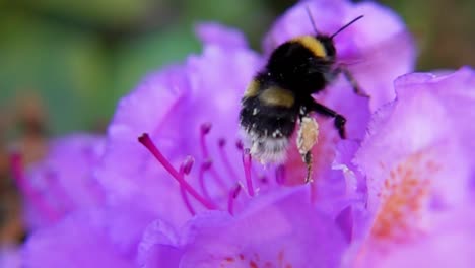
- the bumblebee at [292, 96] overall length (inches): 0.9
